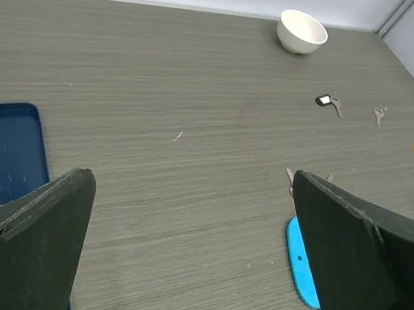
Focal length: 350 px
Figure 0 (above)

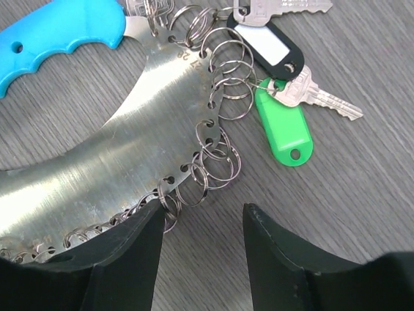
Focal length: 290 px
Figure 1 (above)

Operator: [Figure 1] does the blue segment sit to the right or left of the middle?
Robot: left
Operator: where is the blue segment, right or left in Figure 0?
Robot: right
